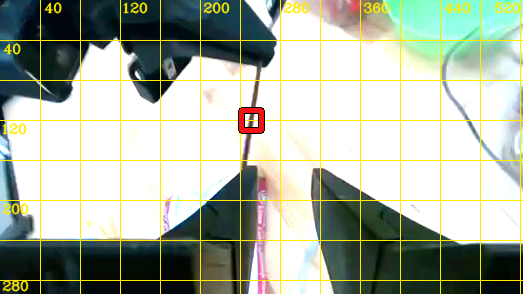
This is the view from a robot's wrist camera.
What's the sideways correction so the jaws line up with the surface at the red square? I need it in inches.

left by 0.8 inches

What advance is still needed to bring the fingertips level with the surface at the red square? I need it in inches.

around 9.0 inches

